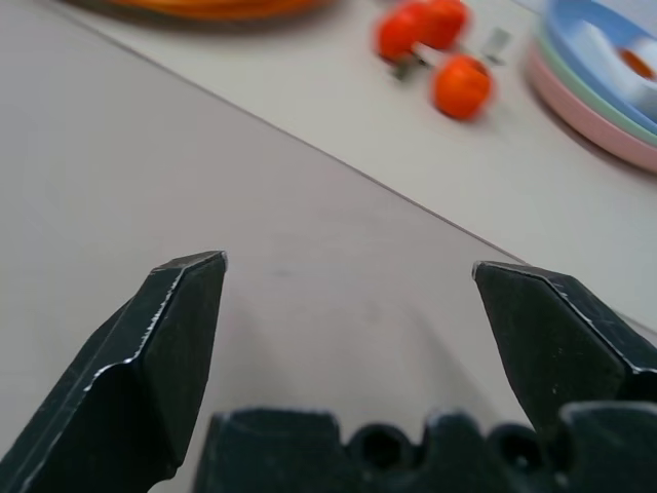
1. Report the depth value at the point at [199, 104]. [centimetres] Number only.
20.6
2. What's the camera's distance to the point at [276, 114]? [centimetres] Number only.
22.0
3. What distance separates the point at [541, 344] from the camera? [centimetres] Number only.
7.6
